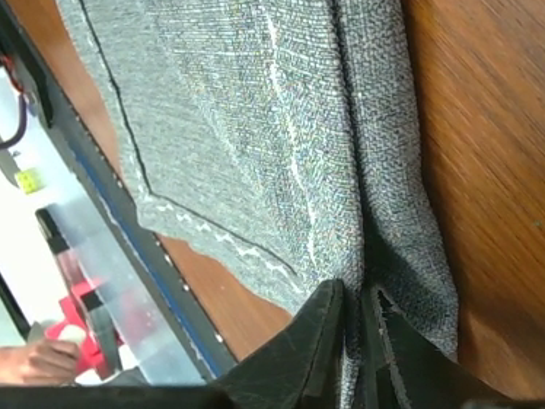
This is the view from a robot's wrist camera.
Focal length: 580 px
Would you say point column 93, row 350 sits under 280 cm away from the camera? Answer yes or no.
yes
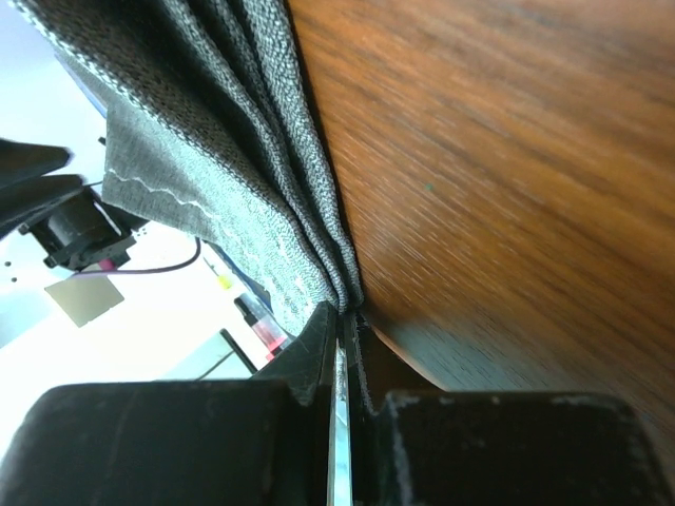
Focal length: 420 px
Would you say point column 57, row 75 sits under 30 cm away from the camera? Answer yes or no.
no
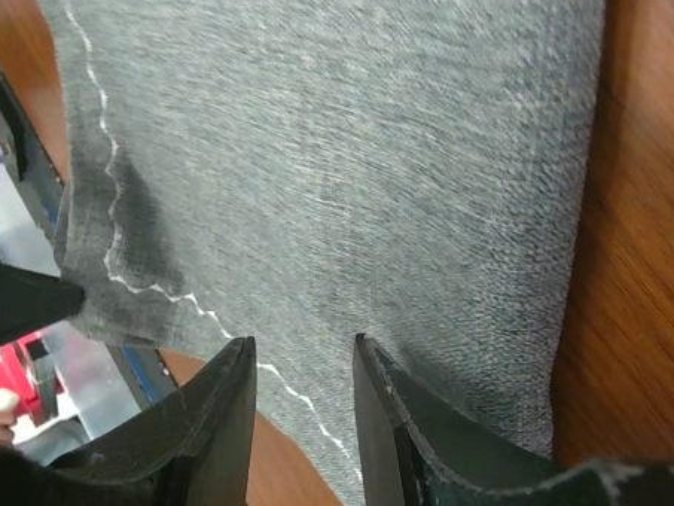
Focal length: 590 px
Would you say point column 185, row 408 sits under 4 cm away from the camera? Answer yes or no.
no
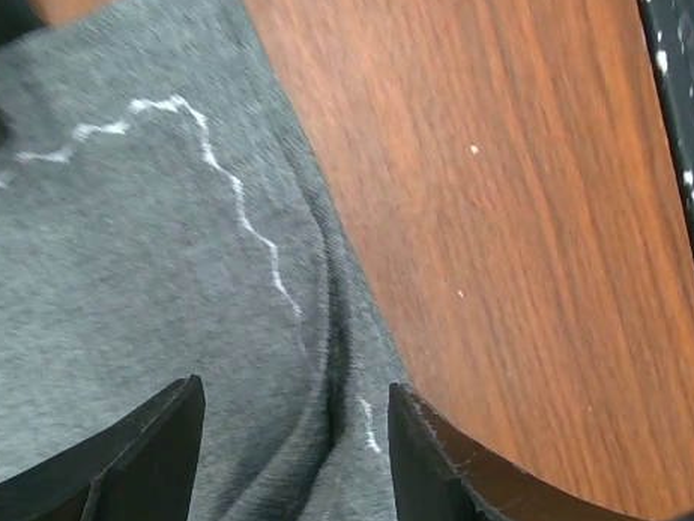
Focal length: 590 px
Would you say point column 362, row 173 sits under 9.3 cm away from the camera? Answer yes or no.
no
